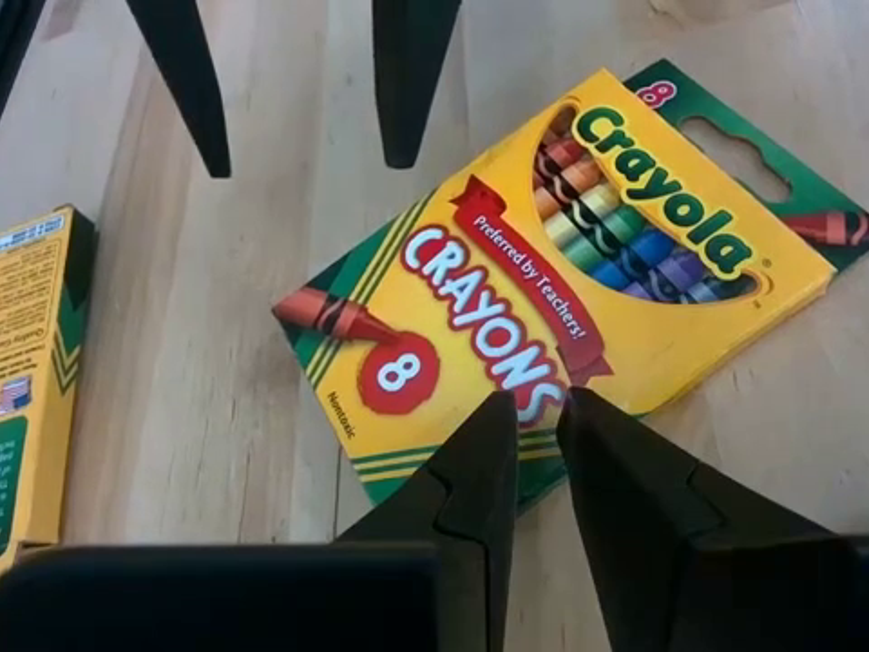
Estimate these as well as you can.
- What lateral correction lines the TCP up with the crayon box at pixel (591,265)? Reply in plain English.
- To line the gripper up with the crayon box at pixel (591,265), it needs to move 9 mm to the right.
- In the camera's picture, would you move the gripper up or down to point at the crayon box at pixel (591,265)? Reply in plain English.
- Judging by the wrist camera, the tool tip reaches alignment with the crayon box at pixel (591,265) by moving up.
